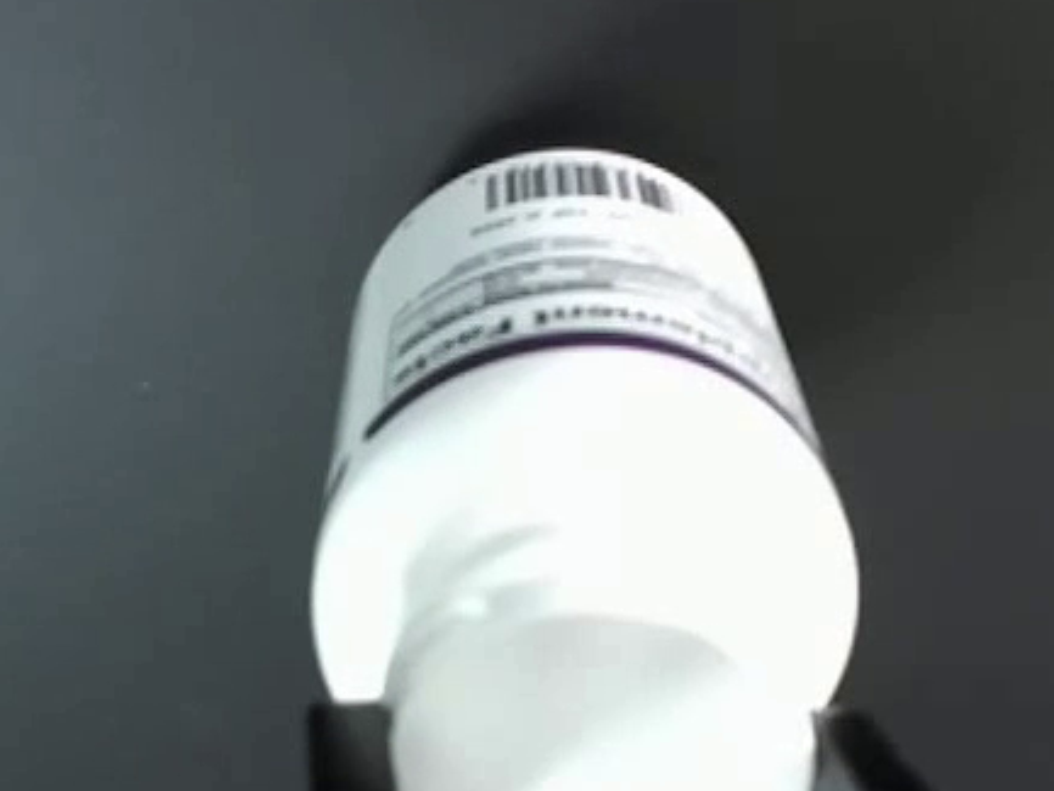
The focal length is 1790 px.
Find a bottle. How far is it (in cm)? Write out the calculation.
Position in the image: (580, 509)
Endpoints: (324, 509), (858, 592)
Size in the image = sqrt((858 - 324)**2 + (592 - 509)**2) = 540 px
Physical size ~ 5.2 cm
Distance from the camera = focal length * physical size / size in the image = 1790 * 5.2 / 540 = 17.2 cm
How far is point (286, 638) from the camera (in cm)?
30.0
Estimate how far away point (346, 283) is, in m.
0.27
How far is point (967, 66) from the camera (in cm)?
23.9
